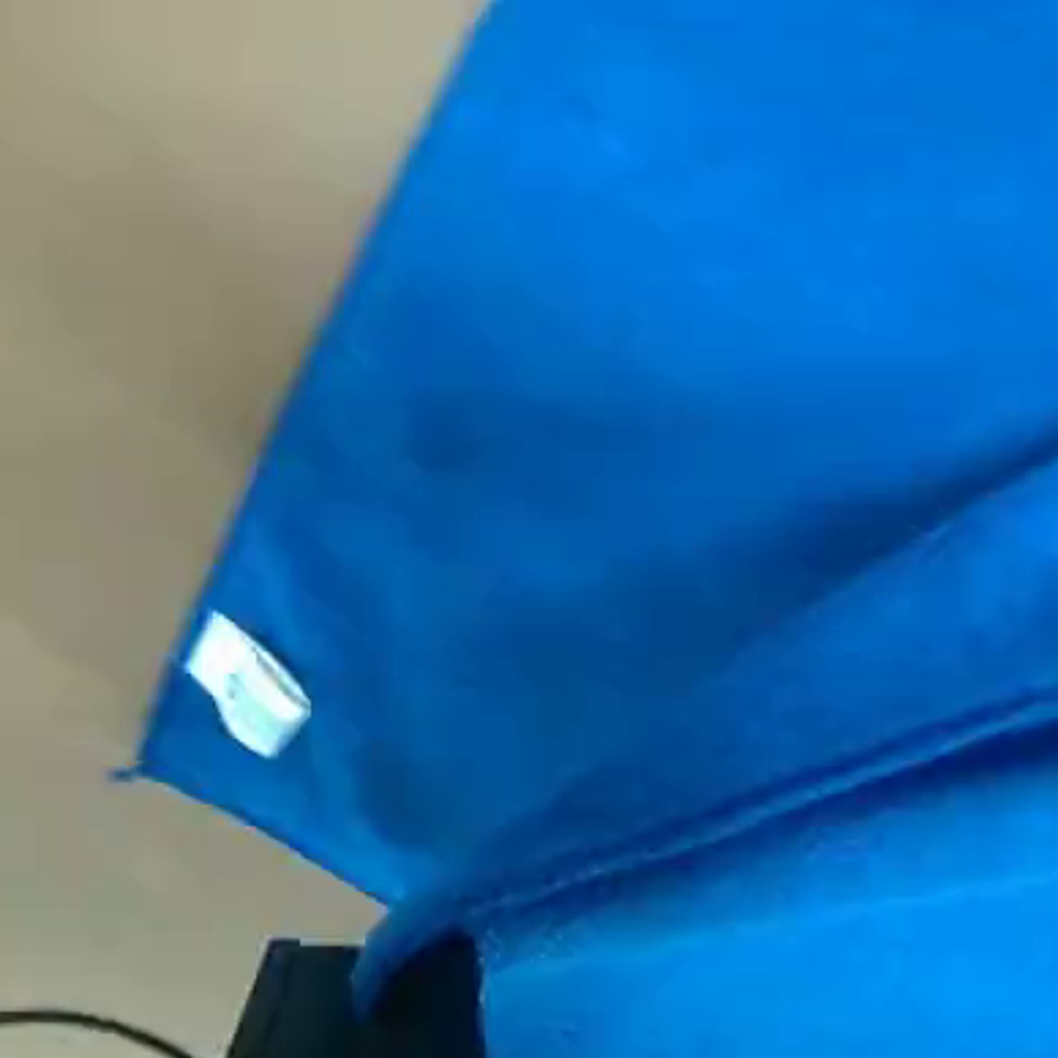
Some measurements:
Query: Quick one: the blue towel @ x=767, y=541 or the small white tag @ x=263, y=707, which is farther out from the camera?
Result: The small white tag is deeper.
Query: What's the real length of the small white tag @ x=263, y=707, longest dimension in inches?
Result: Looks like 1.4 in.
